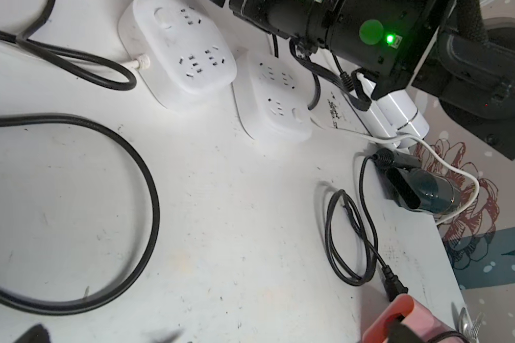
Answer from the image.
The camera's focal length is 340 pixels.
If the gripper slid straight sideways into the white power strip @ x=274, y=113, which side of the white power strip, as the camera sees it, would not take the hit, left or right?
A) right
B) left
A)
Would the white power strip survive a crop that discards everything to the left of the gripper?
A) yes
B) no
A)
